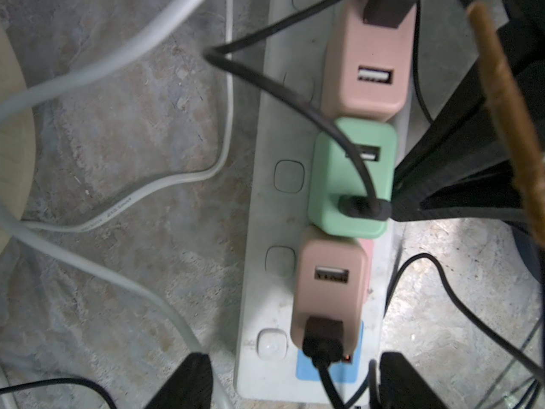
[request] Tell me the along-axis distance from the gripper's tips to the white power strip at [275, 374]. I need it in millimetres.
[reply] Approximately 35 mm
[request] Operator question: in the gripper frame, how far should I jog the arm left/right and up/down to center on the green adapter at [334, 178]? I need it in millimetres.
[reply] 14 mm to the right, 49 mm up
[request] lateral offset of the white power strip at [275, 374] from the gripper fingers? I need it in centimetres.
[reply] 1.0 cm to the left
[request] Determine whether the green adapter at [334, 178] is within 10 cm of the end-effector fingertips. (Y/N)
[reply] Y
